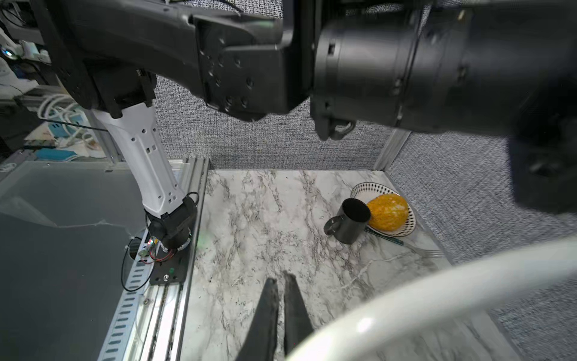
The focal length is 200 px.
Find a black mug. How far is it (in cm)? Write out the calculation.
Location: (345, 226)
Edge pixels: (335, 238), (364, 203)
Size in the image = √((364 - 335)² + (238 - 203)²) = 45 px
Real size ≈ 12.4 cm
Distance = focal length × real size / size in the image = 200 × 12.4 / 45 = 55.1 cm
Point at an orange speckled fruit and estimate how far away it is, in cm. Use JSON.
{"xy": [389, 207], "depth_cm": 60.2}
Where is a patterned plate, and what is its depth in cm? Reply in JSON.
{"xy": [365, 191], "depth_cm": 72.4}
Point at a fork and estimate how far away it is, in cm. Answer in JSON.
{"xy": [427, 253], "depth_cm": 59.7}
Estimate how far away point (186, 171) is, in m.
0.681
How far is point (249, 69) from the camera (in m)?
0.117
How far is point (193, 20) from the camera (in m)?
0.130
